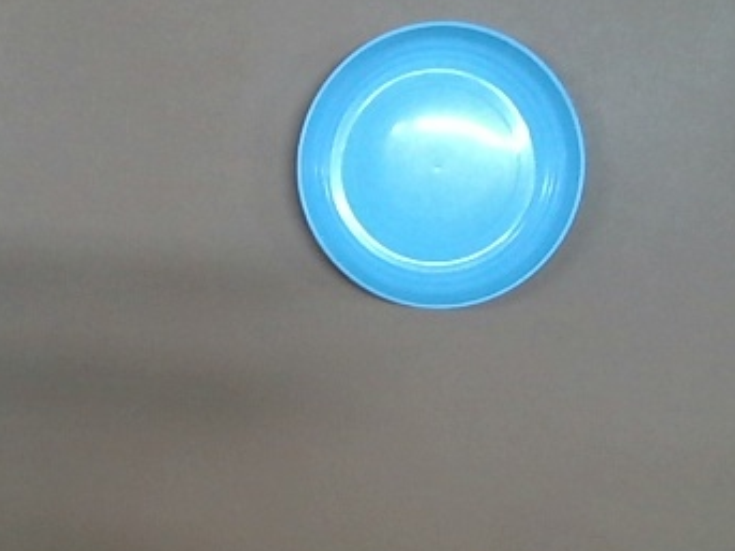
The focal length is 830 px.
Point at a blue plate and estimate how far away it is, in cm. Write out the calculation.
Position in the image: (442, 136)
Edges: (298, 165), (583, 165)
Apparent size = 583 − 298 = 285 px
Real size ≈ 19.7 cm
Distance = focal length × real size / apparent size = 830 × 19.7 / 285 = 57.4 cm
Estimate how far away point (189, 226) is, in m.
0.61
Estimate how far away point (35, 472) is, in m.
0.65
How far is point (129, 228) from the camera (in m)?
0.62
